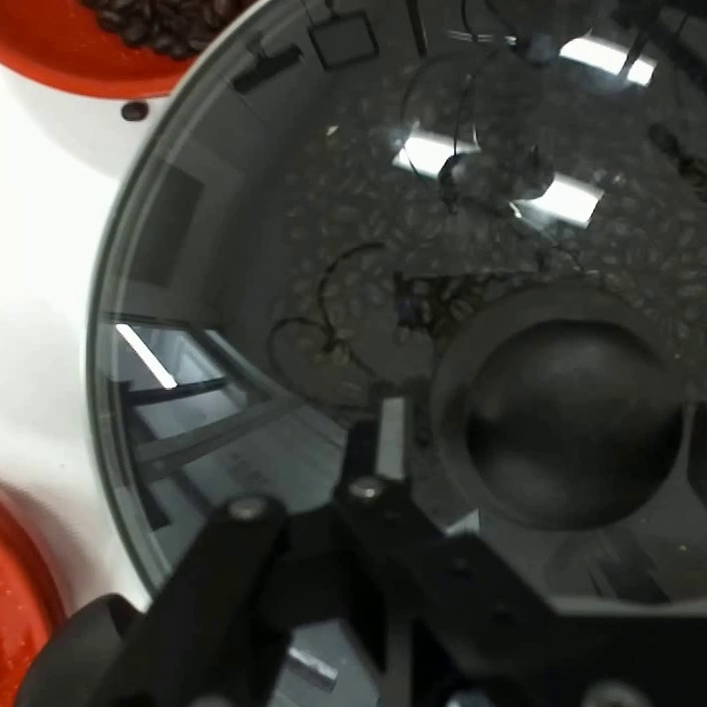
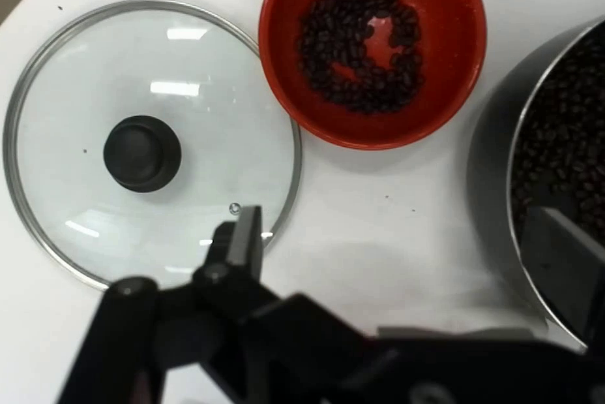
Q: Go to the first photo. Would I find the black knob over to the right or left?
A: right
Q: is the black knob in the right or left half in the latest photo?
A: left
